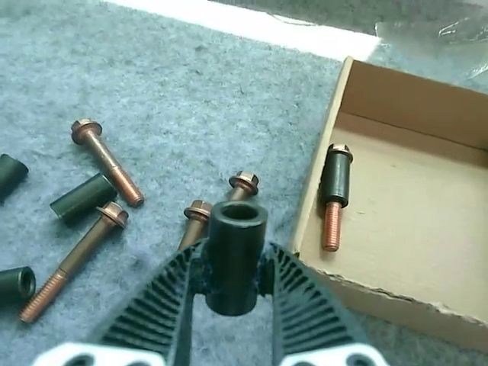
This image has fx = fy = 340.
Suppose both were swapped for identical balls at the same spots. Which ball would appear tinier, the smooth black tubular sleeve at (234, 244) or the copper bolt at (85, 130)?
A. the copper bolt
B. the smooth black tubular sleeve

A

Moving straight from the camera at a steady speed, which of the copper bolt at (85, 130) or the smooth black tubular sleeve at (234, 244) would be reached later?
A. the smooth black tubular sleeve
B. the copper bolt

B

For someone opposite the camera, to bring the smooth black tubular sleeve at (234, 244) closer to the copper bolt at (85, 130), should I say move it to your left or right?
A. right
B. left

A

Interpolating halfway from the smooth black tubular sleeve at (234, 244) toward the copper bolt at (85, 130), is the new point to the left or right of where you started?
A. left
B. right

A

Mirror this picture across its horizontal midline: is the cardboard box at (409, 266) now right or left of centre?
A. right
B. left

A

